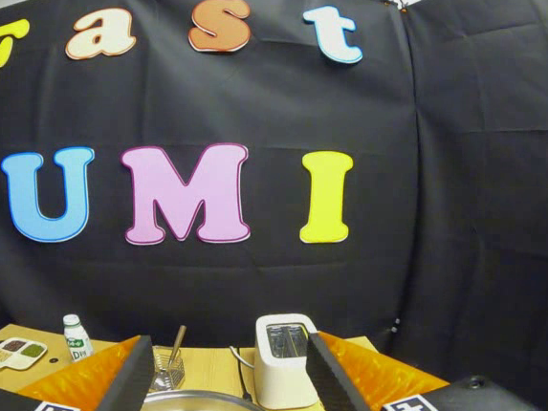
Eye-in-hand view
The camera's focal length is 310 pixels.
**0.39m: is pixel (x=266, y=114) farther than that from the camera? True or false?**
true

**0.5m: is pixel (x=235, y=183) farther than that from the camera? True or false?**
true

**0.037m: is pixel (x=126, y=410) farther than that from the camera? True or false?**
true

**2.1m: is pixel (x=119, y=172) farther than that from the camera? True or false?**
false

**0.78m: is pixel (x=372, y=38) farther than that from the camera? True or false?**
true

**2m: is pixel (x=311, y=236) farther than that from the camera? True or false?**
false

